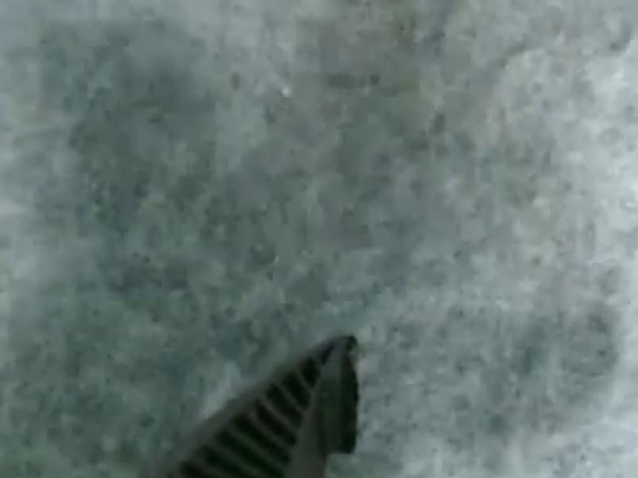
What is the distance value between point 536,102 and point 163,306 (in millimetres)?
84

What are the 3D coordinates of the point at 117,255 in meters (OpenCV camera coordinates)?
(-0.040, 0.003, 0.152)

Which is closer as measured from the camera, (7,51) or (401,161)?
(401,161)

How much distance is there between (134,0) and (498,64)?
0.255 feet

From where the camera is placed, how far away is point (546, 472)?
13.0 cm

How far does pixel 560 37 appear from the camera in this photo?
13.9 cm

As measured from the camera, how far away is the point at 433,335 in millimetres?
137

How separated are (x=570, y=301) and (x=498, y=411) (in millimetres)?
25

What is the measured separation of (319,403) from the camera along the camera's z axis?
111 millimetres

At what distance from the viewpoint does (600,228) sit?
13.3 centimetres

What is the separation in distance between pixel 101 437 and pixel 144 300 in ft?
0.090

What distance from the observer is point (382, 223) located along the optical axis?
0.463ft

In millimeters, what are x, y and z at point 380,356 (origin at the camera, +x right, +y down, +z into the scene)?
(12, 23, 138)

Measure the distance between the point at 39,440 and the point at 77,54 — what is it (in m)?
0.079

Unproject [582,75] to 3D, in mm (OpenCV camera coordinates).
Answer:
(52, -33, 138)

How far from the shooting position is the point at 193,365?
0.477ft

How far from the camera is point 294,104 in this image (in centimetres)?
14.8

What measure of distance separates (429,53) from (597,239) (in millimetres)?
50

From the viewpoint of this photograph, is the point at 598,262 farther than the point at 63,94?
No

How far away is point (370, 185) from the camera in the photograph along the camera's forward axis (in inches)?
5.61

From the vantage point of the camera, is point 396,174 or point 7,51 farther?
point 7,51
